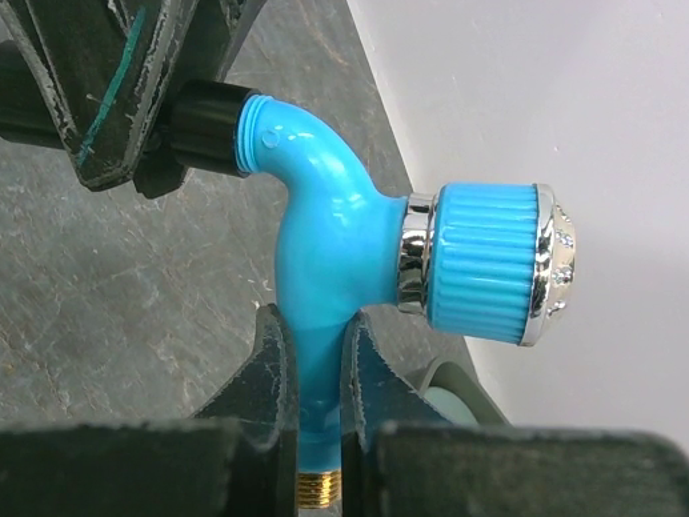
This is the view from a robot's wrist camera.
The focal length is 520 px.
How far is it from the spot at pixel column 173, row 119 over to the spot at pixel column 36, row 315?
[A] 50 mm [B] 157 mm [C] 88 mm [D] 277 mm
D
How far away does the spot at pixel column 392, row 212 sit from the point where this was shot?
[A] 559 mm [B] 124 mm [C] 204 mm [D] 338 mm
B
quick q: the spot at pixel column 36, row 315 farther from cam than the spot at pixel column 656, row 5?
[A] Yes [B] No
B
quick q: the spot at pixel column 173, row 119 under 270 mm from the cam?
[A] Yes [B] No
A
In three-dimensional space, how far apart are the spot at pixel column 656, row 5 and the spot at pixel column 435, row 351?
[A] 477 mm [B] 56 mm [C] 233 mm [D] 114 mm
A
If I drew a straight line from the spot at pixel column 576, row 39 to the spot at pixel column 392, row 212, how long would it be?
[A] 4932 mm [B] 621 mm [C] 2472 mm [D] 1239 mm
B
